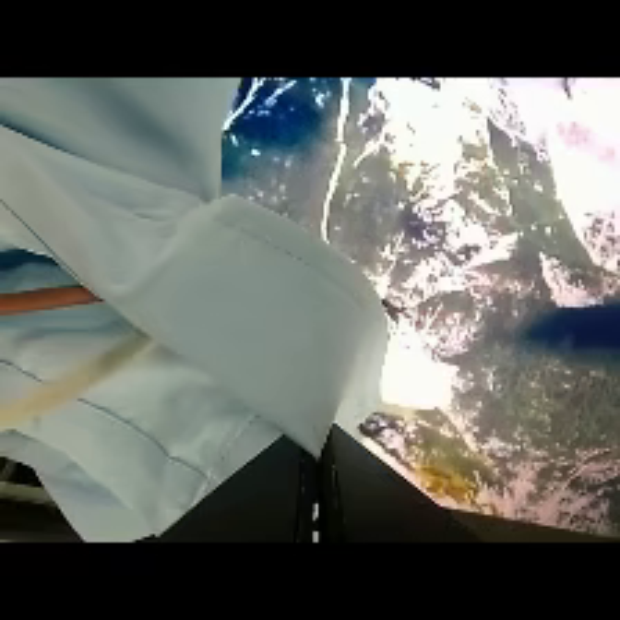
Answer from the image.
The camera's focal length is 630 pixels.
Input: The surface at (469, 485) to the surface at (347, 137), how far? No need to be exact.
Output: approximately 28 cm
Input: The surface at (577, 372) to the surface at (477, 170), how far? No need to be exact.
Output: approximately 17 cm
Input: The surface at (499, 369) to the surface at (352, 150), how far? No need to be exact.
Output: approximately 19 cm
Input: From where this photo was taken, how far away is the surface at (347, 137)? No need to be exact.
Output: approximately 38 cm
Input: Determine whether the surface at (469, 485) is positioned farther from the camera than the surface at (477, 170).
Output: yes
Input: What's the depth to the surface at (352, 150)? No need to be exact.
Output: approximately 38 cm
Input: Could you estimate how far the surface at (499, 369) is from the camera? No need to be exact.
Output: approximately 46 cm
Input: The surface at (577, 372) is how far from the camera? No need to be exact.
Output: approximately 47 cm
